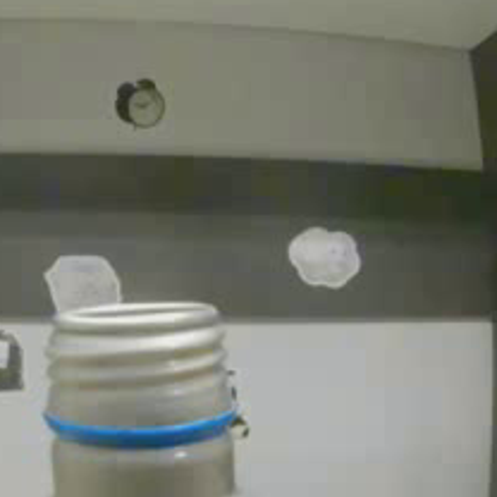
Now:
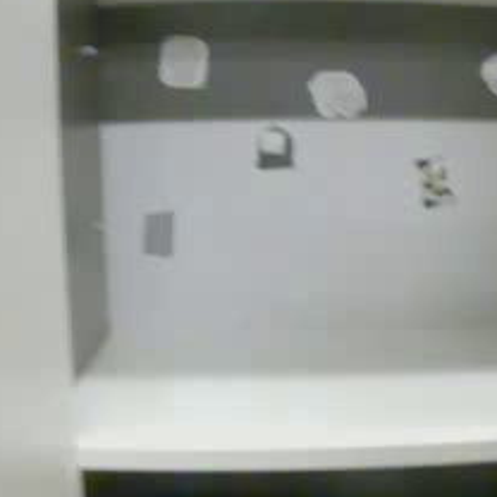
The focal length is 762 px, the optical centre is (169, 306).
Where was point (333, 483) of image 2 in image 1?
out of view
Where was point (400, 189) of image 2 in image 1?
hidden
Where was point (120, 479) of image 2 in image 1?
out of view
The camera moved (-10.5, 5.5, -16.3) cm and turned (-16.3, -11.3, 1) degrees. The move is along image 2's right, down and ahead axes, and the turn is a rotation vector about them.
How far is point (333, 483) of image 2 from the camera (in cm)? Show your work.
Match in image 1: out of view, so can't triangulate
Depth by eye ≈ 66.0 cm
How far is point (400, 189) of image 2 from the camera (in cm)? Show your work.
Match in image 1: hidden, so can't triangulate
Depth by eye ≈ 62.6 cm
